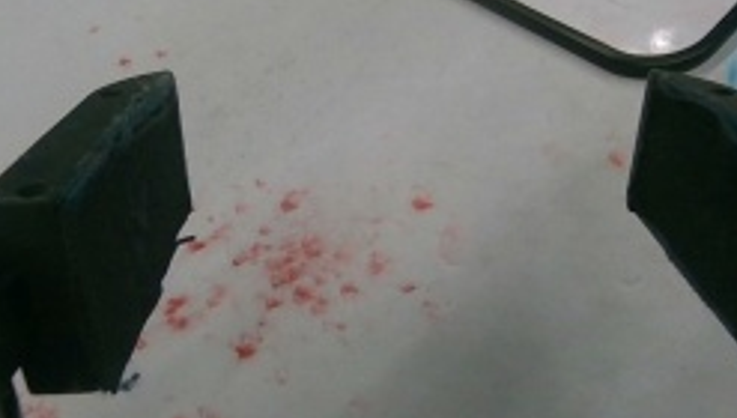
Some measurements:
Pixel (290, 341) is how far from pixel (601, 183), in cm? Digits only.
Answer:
7.7
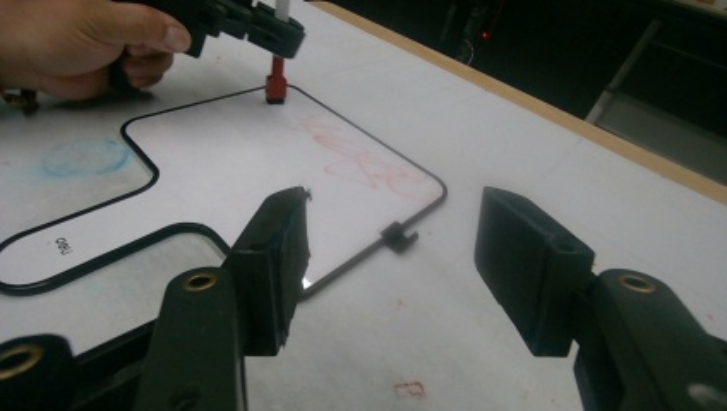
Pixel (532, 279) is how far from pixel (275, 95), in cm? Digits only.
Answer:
29.0
